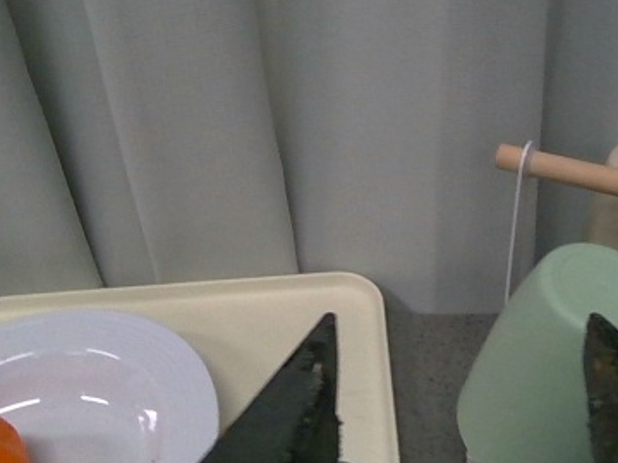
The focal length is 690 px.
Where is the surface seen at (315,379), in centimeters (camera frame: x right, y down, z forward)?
(0.1, 1.8, 8.6)

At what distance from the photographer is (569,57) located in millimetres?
413

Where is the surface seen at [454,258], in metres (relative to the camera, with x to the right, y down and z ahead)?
(0.099, 0.018, 0.463)

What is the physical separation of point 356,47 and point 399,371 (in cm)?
21.3

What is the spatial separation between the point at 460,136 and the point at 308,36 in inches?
4.30

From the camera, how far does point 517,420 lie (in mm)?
290

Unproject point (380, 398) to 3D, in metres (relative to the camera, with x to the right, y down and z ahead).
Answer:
(0.045, 0.104, 0.433)

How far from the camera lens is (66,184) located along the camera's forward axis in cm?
47.9

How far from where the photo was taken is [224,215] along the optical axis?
1.581 ft

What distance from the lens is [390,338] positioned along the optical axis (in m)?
0.48

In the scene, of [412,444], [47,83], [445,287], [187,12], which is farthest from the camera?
[445,287]

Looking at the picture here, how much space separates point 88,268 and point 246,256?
0.378 feet

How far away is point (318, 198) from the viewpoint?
478mm

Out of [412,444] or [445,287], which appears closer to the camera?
[412,444]

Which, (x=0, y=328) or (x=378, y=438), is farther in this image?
(x=0, y=328)

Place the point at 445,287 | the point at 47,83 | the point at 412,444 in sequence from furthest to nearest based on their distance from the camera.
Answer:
the point at 445,287 > the point at 47,83 > the point at 412,444

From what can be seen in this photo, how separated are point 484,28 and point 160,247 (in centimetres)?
27.2

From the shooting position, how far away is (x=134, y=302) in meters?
0.53

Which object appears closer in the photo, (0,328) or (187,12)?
(187,12)

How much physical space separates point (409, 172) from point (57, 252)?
10.07 inches

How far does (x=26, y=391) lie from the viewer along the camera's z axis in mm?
471

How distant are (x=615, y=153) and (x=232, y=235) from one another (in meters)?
0.27

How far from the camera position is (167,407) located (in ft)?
1.42
